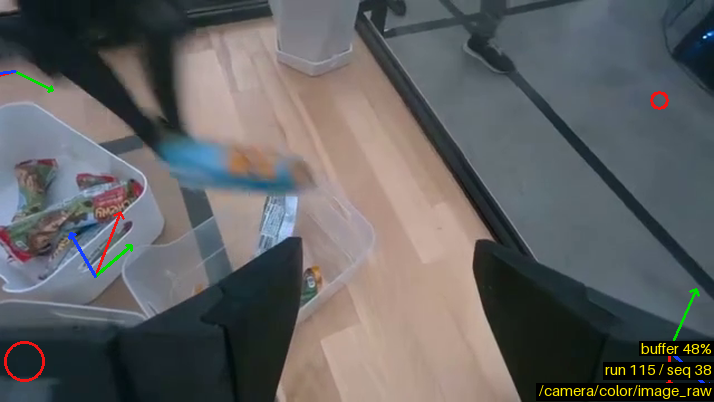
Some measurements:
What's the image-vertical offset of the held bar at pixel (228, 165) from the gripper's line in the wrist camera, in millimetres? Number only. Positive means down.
-1
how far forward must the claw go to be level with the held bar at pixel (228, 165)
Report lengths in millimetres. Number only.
103
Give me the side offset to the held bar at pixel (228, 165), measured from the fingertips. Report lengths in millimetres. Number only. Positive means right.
-84
